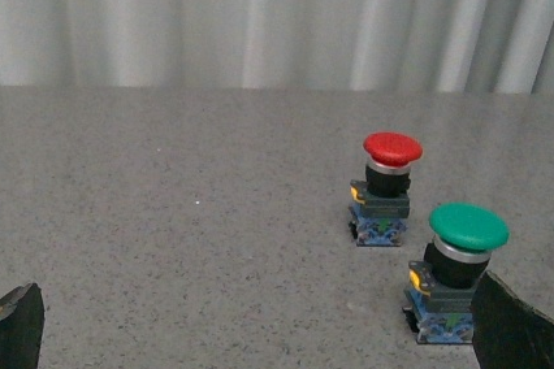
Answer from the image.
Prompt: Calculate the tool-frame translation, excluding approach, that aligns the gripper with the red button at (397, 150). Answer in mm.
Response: 121 millimetres to the right, 80 millimetres down.

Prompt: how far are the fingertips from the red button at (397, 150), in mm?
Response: ~273 millimetres.

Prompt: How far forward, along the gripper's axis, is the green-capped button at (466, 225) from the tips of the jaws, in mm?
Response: ~143 millimetres.

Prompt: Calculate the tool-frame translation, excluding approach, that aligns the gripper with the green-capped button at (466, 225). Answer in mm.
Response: 128 millimetres to the right, 81 millimetres down.

